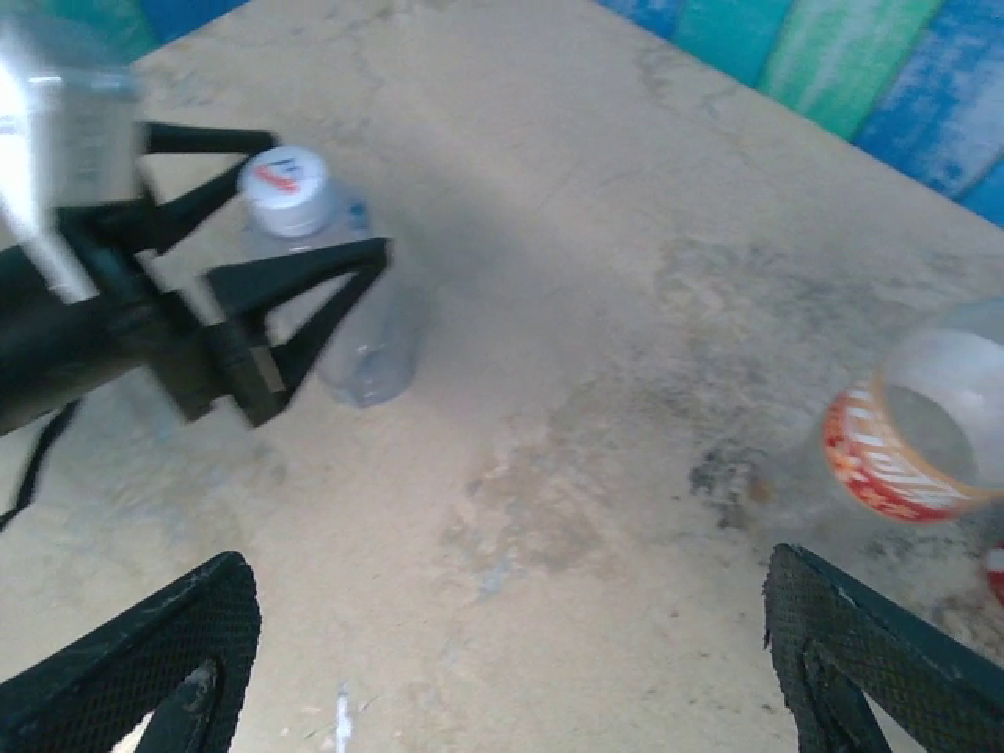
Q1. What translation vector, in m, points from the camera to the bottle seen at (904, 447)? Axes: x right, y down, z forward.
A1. (0.138, 0.026, 0.210)

